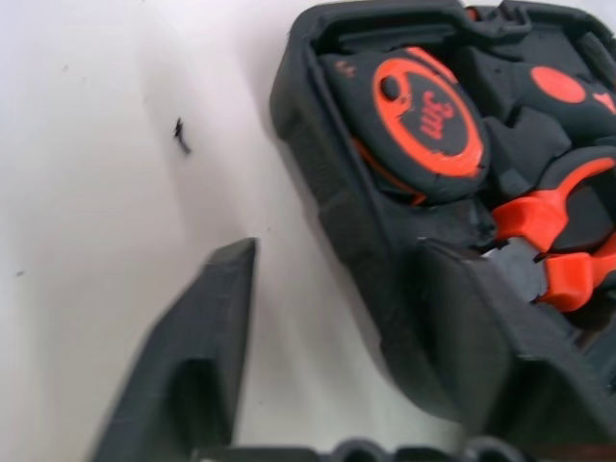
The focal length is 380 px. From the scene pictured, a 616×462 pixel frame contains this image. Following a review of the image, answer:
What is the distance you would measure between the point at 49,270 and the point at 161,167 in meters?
0.040

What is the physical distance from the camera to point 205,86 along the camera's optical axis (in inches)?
4.97

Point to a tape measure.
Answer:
(419,119)

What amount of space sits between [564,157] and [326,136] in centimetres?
10.3

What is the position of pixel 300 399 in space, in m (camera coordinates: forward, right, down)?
(0.104, -0.002, 0.046)

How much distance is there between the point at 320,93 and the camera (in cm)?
10.8

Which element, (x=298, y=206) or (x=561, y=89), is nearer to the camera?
(x=298, y=206)

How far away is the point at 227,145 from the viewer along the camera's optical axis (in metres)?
0.123

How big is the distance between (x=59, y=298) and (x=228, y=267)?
0.153 ft

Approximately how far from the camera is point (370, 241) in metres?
0.106

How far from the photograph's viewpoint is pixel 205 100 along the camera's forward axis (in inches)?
4.91

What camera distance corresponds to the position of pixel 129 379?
0.059 m

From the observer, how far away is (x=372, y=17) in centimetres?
12.6

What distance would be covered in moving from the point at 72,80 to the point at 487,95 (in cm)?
14.4

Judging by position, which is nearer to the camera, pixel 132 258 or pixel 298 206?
pixel 132 258

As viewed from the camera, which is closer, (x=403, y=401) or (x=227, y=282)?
(x=227, y=282)

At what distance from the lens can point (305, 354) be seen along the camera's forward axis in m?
0.110

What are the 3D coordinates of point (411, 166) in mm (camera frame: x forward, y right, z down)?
(109, 30, -19)
